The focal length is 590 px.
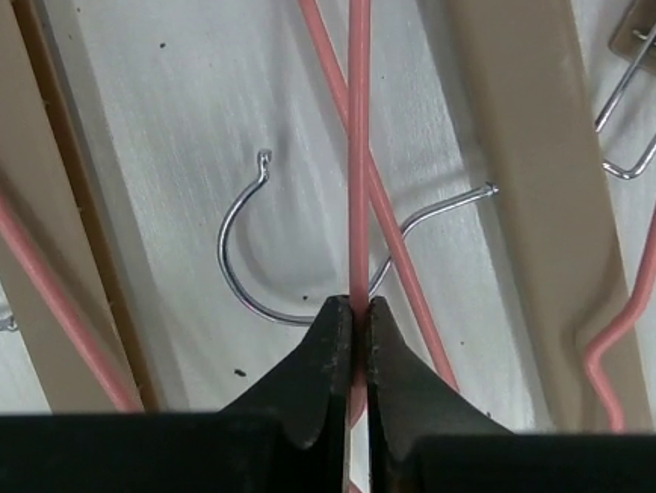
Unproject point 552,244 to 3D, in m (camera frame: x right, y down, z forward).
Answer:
(0.062, -0.001, 0.159)

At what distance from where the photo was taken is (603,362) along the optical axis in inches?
6.80

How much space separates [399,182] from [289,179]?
31mm

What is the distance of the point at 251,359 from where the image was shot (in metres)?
0.180

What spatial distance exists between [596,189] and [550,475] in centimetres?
13.9

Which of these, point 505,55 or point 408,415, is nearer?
point 408,415

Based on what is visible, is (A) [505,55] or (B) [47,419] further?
(A) [505,55]

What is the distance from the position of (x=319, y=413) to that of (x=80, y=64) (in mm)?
115

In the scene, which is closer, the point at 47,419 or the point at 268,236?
the point at 47,419

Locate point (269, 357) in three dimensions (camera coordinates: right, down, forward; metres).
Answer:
(-0.017, 0.033, 0.180)

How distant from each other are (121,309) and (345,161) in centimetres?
7.4

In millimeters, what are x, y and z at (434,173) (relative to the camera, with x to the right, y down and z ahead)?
(30, -20, 164)

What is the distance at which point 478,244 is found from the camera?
172mm

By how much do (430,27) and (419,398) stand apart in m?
0.104

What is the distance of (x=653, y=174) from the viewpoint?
169mm

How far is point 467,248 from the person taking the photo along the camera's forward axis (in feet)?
0.564

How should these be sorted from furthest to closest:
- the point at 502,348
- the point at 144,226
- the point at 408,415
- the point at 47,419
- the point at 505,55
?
the point at 502,348 → the point at 144,226 → the point at 505,55 → the point at 408,415 → the point at 47,419

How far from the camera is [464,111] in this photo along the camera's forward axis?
0.158m

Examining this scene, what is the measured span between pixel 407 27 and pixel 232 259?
0.079 meters

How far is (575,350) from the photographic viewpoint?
17.1 centimetres

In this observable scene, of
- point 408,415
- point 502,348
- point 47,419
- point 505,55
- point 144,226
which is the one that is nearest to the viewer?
point 47,419

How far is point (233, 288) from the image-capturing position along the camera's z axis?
165mm

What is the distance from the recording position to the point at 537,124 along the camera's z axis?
0.485 feet
